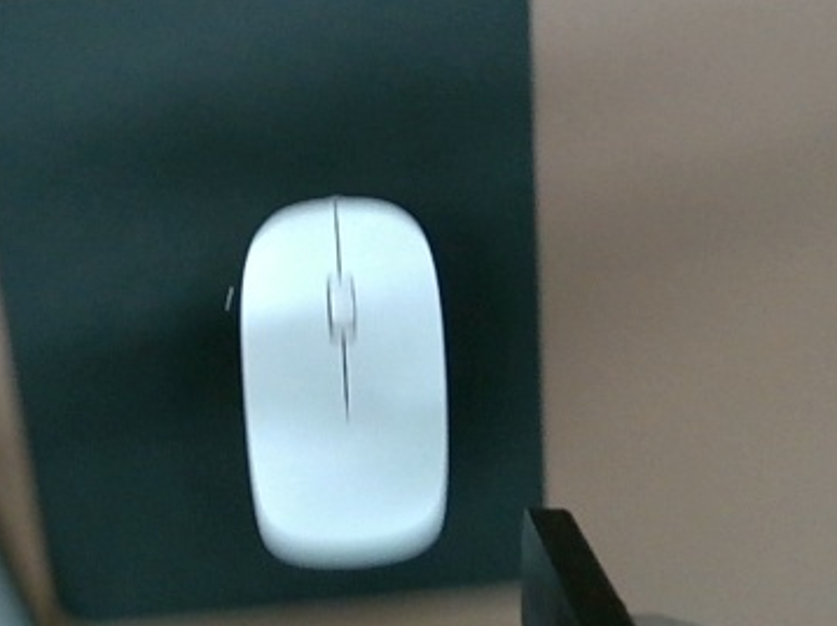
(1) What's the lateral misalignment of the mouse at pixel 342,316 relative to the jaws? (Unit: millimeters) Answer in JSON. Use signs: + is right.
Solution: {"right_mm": 18}
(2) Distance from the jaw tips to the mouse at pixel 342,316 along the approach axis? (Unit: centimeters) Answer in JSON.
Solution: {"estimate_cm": 9.6}
